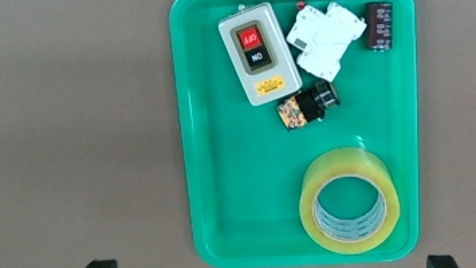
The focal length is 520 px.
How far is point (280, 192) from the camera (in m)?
0.625
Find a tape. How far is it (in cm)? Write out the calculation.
Pixel: (350, 236)
Opposite edges: (330, 152), (363, 251)
Apparent size = √((363 - 330)² + (251 - 152)²) = 104 px
Real size ≈ 11.7 cm
Depth = focal length × real size / apparent size = 520 × 11.7 / 104 = 58.5 cm
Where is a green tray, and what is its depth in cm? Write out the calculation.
Pixel: (246, 165)
Opposite edges: (181, 130), (416, 116)
Apparent size = √((416 - 181)² + (130 - 116)²) = 235 px
Real size ≈ 26.5 cm
Depth = focal length × real size / apparent size = 520 × 26.5 / 235 = 58.6 cm
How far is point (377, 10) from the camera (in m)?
0.559
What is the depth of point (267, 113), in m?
0.604
